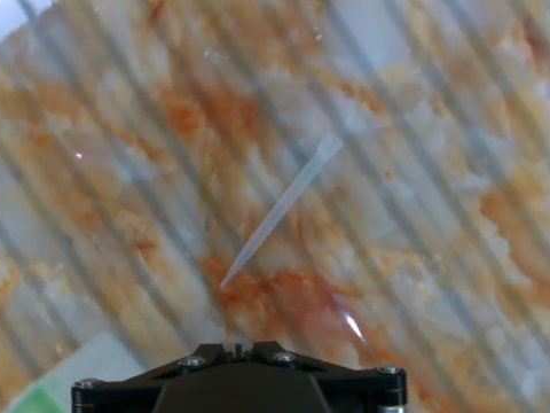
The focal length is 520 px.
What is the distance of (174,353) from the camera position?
42.7 centimetres

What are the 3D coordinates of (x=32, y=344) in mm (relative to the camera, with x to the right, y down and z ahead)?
(-205, 117, 426)

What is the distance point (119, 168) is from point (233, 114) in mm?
103

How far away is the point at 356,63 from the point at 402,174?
0.095m

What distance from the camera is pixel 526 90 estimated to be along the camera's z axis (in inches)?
16.40

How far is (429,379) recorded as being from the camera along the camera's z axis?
0.427 meters

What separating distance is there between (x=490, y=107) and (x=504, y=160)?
43 millimetres

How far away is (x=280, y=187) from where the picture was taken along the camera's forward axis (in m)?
0.421

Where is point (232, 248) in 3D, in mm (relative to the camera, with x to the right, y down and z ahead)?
(-35, 34, 423)

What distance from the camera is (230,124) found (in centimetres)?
41.9

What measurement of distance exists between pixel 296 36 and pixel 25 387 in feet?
1.207

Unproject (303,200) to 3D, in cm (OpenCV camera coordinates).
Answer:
(2.3, -0.5, 42.1)

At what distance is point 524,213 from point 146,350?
32.4 centimetres

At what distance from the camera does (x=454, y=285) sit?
1.390 feet

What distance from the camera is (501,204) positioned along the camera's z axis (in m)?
0.421

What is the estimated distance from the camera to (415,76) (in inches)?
16.41

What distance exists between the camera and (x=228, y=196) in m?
0.421

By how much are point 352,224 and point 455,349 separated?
0.427 ft
